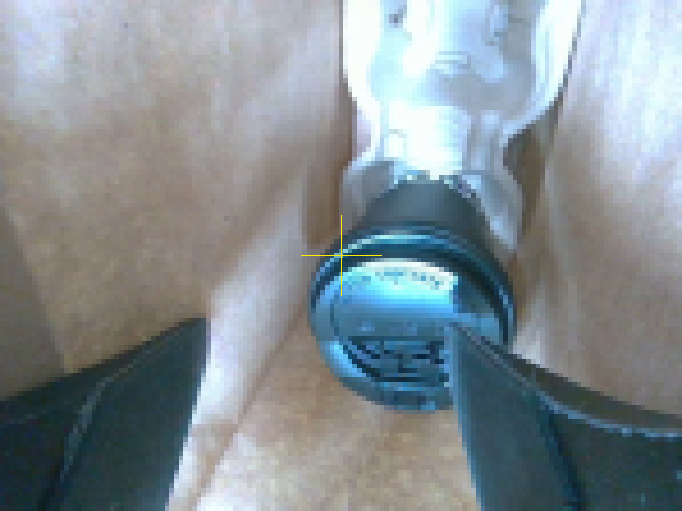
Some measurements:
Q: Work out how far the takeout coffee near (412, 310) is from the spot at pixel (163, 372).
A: About 8.9 centimeters apart.
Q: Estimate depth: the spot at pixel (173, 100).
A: It's about 11.1 centimeters away.
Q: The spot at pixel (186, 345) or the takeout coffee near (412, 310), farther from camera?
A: The takeout coffee near (412, 310) is deeper.
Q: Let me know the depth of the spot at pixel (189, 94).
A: It's about 11.6 centimeters away.
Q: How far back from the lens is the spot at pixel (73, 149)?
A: Somewhere near 8.8 centimeters.
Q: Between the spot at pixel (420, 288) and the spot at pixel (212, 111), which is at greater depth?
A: The spot at pixel (420, 288) is farther.
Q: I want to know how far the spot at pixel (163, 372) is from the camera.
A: 11.1 centimeters.
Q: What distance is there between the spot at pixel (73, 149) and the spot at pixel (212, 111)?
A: roughly 4.8 centimeters
